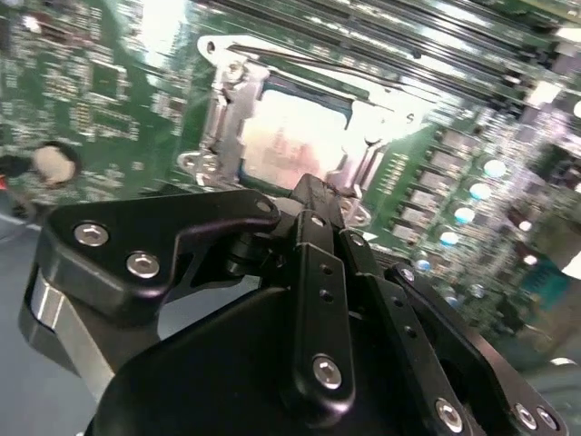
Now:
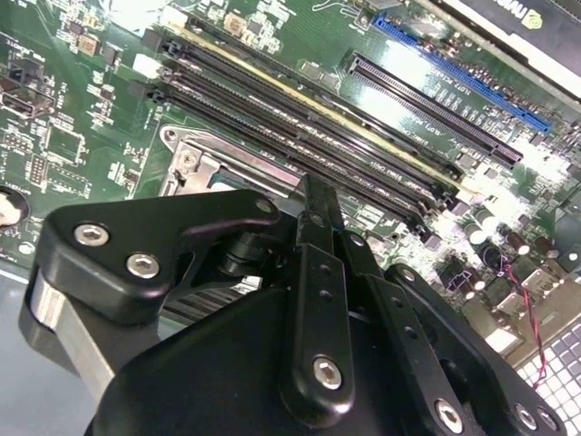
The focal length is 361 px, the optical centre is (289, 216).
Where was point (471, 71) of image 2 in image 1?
out of view
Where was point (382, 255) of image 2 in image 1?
[463, 156]
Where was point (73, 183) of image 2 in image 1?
[119, 125]
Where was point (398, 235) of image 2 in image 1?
[481, 128]
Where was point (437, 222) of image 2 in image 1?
[533, 92]
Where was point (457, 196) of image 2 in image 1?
[557, 51]
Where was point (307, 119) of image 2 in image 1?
out of view
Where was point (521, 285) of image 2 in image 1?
out of view
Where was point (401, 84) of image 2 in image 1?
out of view
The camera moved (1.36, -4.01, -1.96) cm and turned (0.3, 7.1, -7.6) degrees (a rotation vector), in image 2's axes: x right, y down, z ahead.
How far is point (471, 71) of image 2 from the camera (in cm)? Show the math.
Same point in image 1: out of view, so can't triangulate
Depth by eye ≈ 12.3 cm
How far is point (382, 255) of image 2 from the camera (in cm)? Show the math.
Same point in image 1: (463, 156)
Lens distortion: small
With the camera's turn undone = (463, 156) rotated by (-0.3, -7.1, 7.6) degrees = (417, 180)
Parallax in y = 180 - 255 = -75 px
Pixels from centre = 180 - 216 = -36 px
Depth = (focal length × move down - pixels from centre × move ahead) / parallax = (361 × (-4.01) - (-36) × (-1.96)) / (-75) = (-1447.61 - 70.56) / (-75) = -1518.17 / (-75) = 20.2 cm
